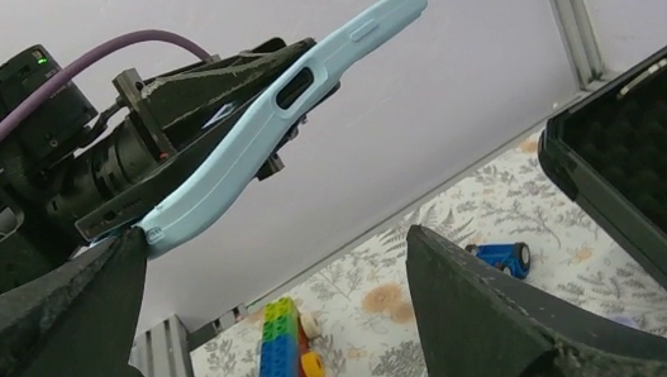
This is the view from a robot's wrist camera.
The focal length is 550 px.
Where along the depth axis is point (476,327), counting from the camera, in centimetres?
I'd estimate 10.1 centimetres.
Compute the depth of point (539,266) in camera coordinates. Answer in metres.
Roughly 0.548 metres from the viewpoint.
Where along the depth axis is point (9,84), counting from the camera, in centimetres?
Estimated at 27.7 centimetres.
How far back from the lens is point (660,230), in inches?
I'd say 13.4 inches.
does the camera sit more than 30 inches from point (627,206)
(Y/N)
N
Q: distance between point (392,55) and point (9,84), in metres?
Around 0.578 metres.
